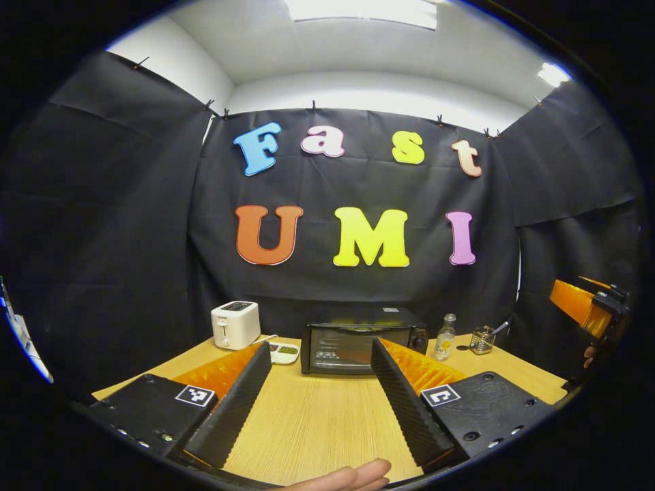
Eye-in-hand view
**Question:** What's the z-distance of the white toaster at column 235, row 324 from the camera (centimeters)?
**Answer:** Somewhere near 60 cm.

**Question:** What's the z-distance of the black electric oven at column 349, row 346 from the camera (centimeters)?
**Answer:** Somewhere near 51 cm.

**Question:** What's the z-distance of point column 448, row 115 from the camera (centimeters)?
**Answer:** Somewhere near 105 cm.

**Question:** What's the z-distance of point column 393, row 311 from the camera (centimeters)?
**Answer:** Somewhere near 64 cm.

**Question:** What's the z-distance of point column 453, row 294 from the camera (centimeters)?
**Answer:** Somewhere near 88 cm.

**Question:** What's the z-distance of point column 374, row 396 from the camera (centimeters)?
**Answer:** Somewhere near 41 cm.

